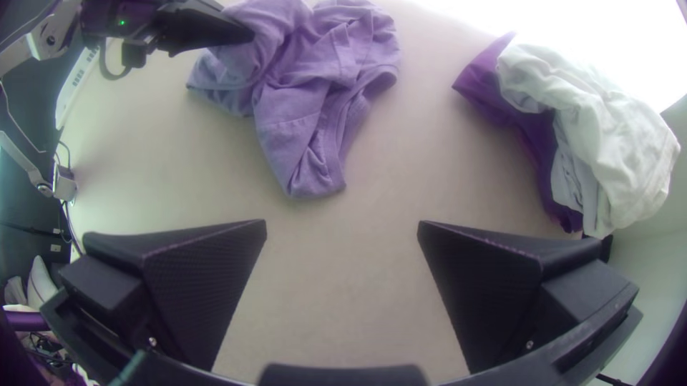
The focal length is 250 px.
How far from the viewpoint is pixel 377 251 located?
0.253 metres

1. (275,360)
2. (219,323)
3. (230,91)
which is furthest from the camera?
(230,91)

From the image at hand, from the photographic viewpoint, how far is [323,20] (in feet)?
0.960

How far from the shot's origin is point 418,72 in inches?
12.20

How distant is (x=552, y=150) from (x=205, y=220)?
17.27 inches

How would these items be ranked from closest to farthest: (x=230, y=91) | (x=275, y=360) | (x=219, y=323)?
(x=219, y=323) < (x=275, y=360) < (x=230, y=91)

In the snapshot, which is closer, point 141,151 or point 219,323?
point 219,323

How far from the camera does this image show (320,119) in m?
0.273

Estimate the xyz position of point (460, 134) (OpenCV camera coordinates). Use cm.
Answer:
(14.6, -3.8, 28.3)

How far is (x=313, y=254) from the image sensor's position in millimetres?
255

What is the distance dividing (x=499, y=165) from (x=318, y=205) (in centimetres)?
23.0

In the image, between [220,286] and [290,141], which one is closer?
[220,286]

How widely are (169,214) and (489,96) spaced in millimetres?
446

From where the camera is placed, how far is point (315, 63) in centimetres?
27.5

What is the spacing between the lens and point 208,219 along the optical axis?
0.271 meters

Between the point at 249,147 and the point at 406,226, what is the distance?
0.689 ft

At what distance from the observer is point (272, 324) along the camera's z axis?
23.4 centimetres

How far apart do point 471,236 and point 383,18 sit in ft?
1.100

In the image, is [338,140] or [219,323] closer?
[219,323]

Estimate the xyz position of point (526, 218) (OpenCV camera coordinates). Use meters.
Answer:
(0.235, 0.070, 0.248)

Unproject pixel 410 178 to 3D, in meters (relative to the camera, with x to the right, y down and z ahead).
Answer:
(0.075, 0.016, 0.272)

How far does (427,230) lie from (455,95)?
262 mm

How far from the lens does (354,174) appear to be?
27.7 centimetres
